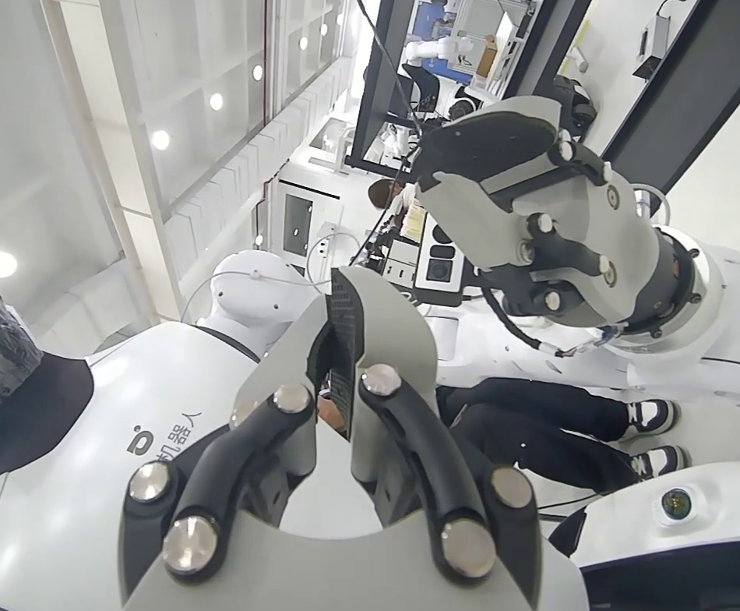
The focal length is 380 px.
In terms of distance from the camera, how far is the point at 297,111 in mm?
4919

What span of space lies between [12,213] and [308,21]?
421.2cm

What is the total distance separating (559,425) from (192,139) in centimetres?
405.4

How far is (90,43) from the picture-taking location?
2148 millimetres

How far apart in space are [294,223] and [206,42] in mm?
2593

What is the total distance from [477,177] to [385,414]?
109 mm

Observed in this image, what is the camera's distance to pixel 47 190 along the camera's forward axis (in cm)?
254.9

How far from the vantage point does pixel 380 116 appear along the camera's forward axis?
0.936m

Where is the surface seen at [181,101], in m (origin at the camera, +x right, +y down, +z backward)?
(-1.808, -1.896, -3.271)

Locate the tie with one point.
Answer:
[368, 17]

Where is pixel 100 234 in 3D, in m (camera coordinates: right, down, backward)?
(-2.444, -0.596, -3.151)

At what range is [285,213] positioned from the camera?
17.785 feet

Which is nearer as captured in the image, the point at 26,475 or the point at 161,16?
the point at 26,475

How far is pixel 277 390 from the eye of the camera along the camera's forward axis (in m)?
0.085

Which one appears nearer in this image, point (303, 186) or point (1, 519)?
point (1, 519)

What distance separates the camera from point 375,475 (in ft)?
0.298

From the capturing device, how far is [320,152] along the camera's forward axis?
5.302 meters

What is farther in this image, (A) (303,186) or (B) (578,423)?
(A) (303,186)
